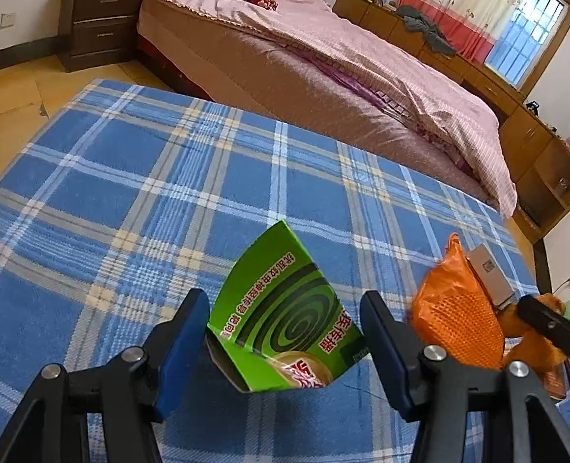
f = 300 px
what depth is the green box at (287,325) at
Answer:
~4.5 inches
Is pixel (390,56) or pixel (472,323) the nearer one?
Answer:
pixel (472,323)
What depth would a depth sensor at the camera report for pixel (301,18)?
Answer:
~47.6 inches
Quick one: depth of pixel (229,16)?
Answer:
~36.9 inches
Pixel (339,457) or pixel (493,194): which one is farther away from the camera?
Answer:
pixel (493,194)
